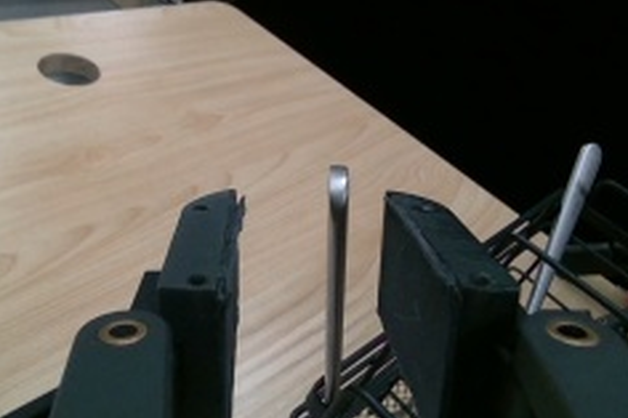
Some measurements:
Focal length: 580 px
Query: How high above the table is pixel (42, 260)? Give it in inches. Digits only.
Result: 0.0
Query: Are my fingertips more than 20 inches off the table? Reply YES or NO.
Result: NO
